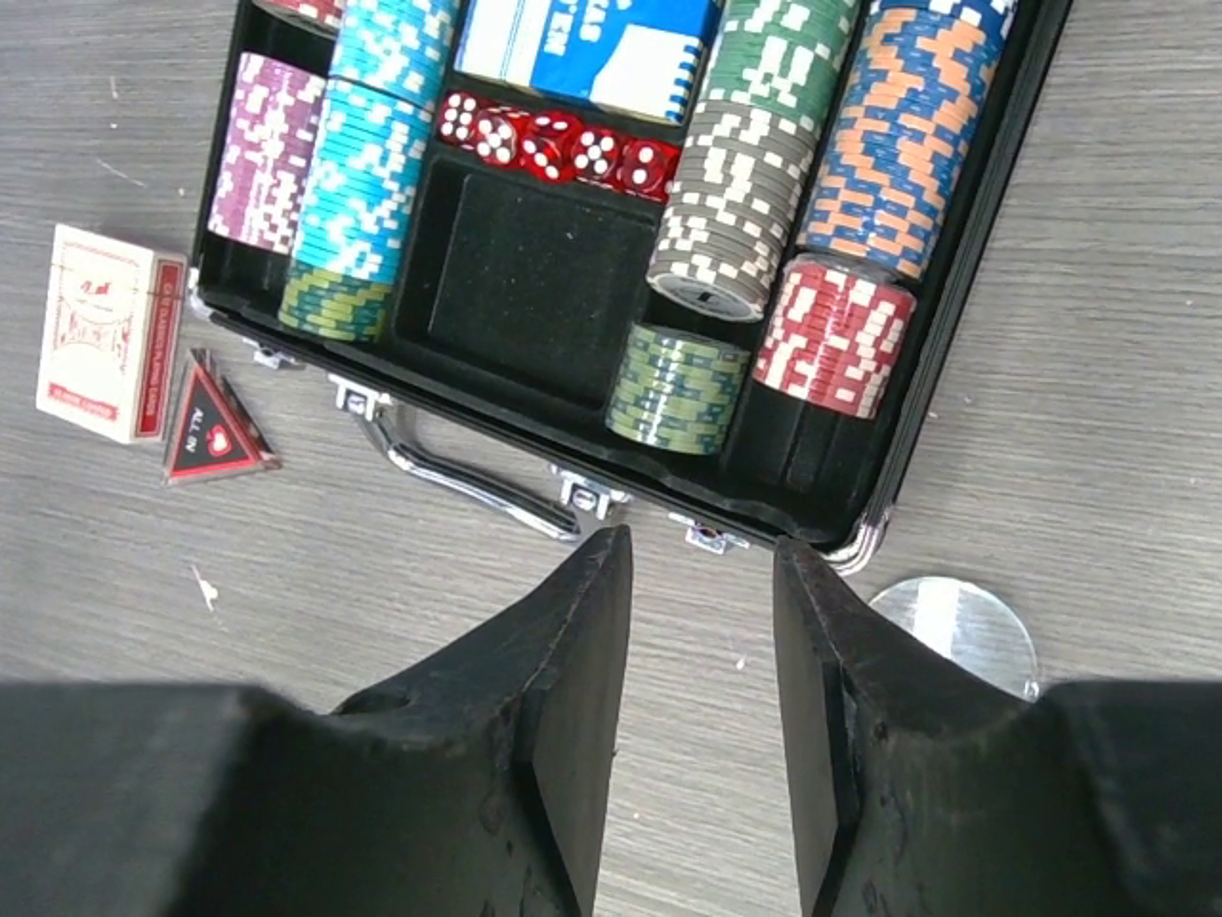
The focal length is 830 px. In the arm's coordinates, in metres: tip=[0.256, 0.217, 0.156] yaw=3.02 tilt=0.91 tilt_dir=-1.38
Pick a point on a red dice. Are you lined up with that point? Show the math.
Red dice: at (650, 157)
Spot straight below the gripper: (842, 505)
Gap right in the picture: about -0.062 m
Gap up in the picture: about 0.113 m
Picture right, in the arm's axes = (cos(yaw), sin(yaw)) = (cos(3.02), sin(3.02)) = (-0.993, 0.121)
Picture up, in the arm's axes = (-sin(yaw), cos(yaw)) = (-0.121, -0.993)
Move = gap right * picture right + gap up * picture up = -0.062 * (-0.993, 0.121) + 0.113 * (-0.121, -0.993) = (0.048, -0.120) m
New position = tip + move = (0.256, 0.217) + (0.048, -0.120) = (0.304, 0.097) m
Length of the move = sqrt(0.048^2 + (-0.120)^2) = 0.129 m
Lined up (within 0.02 m)? 0.129 >= 0.02, so no
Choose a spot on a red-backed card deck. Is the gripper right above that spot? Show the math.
Red-backed card deck: at (115, 295)
Spot straight below the gripper: (842, 505)
Gap right in the picture: about -0.339 m
Gap up in the picture: about 0.086 m
Picture right, in the arm's axes = (cos(yaw), sin(yaw)) = (cos(3.02), sin(3.02)) = (-0.993, 0.121)
Picture up, in the arm's axes = (-sin(yaw), cos(yaw)) = (-0.121, -0.993)
Move = gap right * picture right + gap up * picture up = -0.339 * (-0.993, 0.121) + 0.086 * (-0.121, -0.993) = (0.326, -0.126) m
New position = tip + move = (0.256, 0.217) + (0.326, -0.126) = (0.582, 0.091) m
Length of the move = sqrt(0.326^2 + (-0.126)^2) = 0.350 m
Lined up (within 0.02 m)? 0.350 >= 0.02, so no
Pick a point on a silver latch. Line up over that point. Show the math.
Silver latch: at (711, 539)
Spot straight below the gripper: (842, 505)
Gap right in the picture: about -0.040 m
Gap up in the picture: about -0.012 m
Picture right, in the arm's axes = (cos(yaw), sin(yaw)) = (cos(3.02), sin(3.02)) = (-0.993, 0.121)
Picture up, in the arm's axes = (-sin(yaw), cos(yaw)) = (-0.121, -0.993)
Move = gap right * picture right + gap up * picture up = -0.040 * (-0.993, 0.121) + (-0.012) * (-0.121, -0.993) = (0.041, 0.007) m
New position = tip + move = (0.256, 0.217) + (0.041, 0.007) = (0.297, 0.224) m
Length of the move = sqrt(0.041^2 + 0.007^2) = 0.042 m
Lined up already (within 0.02 m)? 0.042 >= 0.02, so no
